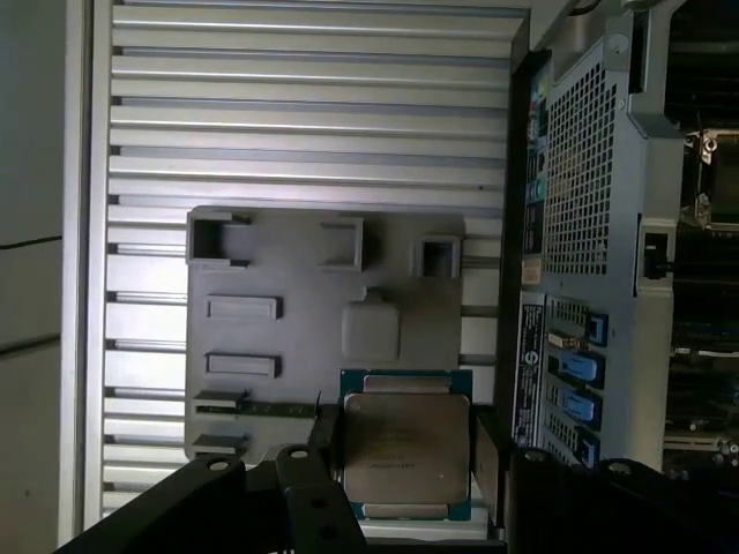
Q1. Check which of the cpu at pixel column 404, row 443 and point column 514, row 268 is farther from the camera. Answer in a sentence.
A1. Of the cpu at pixel column 404, row 443 and point column 514, row 268, the one farther from the camera is point column 514, row 268.

Q2. Where along the depth axis is point column 44, row 223, counting from the camera? Answer in a sentence.
A2. Along the camera's viewing axis, point column 44, row 223 is 1198 millimeters out.

Q3. How far is point column 441, row 218 from me, looking through this camera? Answer in a sentence.
A3. The z-distance from the camera to point column 441, row 218 is 361 millimeters.

Q4. Work out how far point column 514, row 343 is from the camera's viewpoint. Answer in a sentence.
A4. The camera sees point column 514, row 343 at a depth of 350 millimeters.

Q5. Please tell me the depth of point column 278, row 34 as seen from the camera. Answer in a sentence.
A5. Point column 278, row 34 appears at a camera distance of 361 millimeters.

